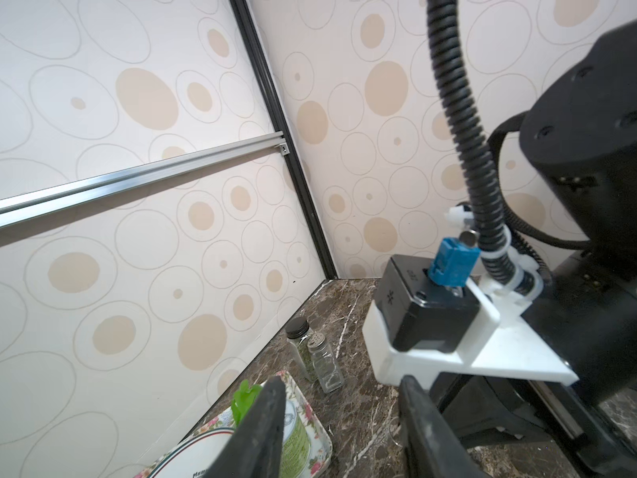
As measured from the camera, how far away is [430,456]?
0.197ft

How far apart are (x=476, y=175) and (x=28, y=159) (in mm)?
573

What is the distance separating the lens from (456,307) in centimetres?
9.4

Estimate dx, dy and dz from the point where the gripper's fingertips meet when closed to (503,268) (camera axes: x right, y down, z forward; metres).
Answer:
(0.069, -0.040, 0.009)

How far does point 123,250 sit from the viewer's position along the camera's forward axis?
493 mm

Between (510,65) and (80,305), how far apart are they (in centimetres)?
83.3

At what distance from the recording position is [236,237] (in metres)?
0.669

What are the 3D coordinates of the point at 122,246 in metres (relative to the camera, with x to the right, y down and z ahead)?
(-0.338, 0.012, 0.492)

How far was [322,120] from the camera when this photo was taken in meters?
0.730

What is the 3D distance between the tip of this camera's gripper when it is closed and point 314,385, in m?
0.440

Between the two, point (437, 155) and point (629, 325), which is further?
point (437, 155)

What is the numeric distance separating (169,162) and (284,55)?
418 mm

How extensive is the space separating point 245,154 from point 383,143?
13.96 inches

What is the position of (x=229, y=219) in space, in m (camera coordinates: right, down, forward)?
(-0.208, -0.044, 0.658)

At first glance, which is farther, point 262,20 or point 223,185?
point 262,20

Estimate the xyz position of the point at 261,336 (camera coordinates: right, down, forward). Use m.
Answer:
(-0.141, 0.231, 0.691)

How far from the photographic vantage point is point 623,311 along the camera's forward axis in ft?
0.356

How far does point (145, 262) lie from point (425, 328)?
550mm

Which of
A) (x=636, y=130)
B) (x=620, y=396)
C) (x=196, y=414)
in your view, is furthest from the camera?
(x=196, y=414)

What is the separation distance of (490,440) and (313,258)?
2.413 ft

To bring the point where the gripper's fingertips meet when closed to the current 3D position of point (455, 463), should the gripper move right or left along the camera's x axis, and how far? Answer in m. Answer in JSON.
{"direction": "right", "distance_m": 0.024}

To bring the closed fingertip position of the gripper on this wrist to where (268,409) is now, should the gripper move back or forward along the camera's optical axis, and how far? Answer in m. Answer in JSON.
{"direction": "back", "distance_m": 0.017}

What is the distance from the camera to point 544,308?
13.0cm

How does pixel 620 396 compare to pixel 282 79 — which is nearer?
pixel 620 396

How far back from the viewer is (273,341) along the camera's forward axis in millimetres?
663

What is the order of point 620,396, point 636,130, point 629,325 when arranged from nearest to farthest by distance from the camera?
point 636,130, point 629,325, point 620,396

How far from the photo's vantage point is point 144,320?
1.669ft
